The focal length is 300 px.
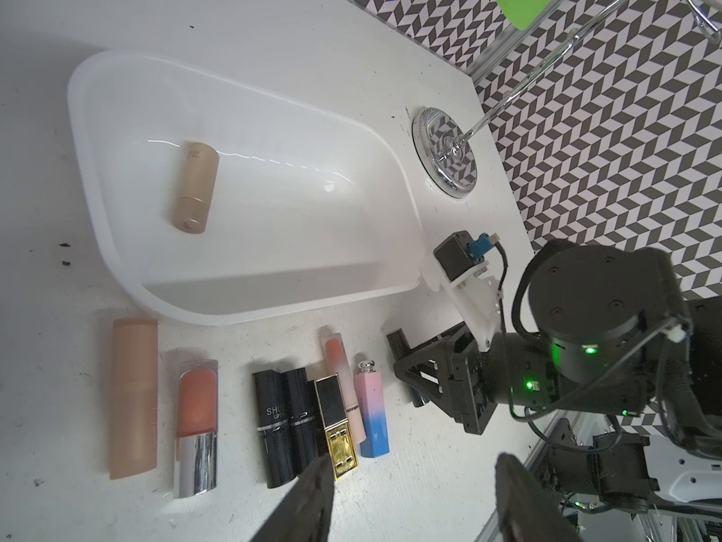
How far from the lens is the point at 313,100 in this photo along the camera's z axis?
1.303 feet

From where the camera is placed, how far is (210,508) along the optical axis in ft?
0.68

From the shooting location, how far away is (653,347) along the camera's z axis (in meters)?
0.14

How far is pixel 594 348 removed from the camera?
141 millimetres

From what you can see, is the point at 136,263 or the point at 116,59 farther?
the point at 136,263

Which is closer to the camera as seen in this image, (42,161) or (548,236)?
(42,161)

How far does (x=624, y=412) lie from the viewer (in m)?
0.17

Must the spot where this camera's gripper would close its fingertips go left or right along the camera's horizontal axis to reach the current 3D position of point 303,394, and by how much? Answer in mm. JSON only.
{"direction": "left", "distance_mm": 58}

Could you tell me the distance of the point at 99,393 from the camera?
20.1 cm

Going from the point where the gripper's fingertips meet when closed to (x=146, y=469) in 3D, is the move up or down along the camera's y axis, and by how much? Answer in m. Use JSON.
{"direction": "down", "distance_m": 0.053}

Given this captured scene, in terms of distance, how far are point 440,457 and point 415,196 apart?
33.2 cm

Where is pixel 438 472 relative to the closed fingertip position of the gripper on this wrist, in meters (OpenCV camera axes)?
(0.074, 0.155, 0.228)

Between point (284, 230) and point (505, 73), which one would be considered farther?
point (505, 73)

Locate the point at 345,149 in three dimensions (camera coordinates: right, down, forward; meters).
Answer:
(-0.013, -0.121, 0.341)

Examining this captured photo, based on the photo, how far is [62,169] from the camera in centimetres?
23.0

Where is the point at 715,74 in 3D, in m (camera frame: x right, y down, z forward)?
(0.598, -0.317, 0.459)

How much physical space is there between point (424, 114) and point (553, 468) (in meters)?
0.56

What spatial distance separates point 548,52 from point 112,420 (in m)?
0.90

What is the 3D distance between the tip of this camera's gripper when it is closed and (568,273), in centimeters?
12.9

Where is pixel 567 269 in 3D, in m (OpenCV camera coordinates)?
(0.113, -0.001, 0.152)

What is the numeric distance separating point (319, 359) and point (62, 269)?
0.18m

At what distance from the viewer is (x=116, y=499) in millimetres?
188

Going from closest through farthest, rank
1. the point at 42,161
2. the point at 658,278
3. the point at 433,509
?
the point at 658,278 → the point at 42,161 → the point at 433,509

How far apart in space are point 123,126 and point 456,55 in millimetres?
688

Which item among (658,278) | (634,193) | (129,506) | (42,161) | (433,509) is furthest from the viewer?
(634,193)

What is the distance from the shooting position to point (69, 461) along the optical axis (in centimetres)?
18.5

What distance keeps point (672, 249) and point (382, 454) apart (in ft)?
2.21
